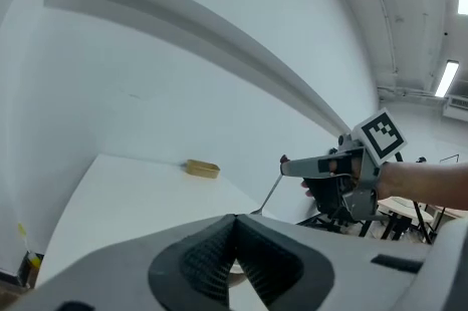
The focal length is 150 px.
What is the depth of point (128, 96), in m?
0.589
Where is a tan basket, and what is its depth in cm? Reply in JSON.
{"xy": [196, 168], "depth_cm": 71.1}
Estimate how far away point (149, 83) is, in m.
0.630
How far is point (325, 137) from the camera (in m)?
1.757
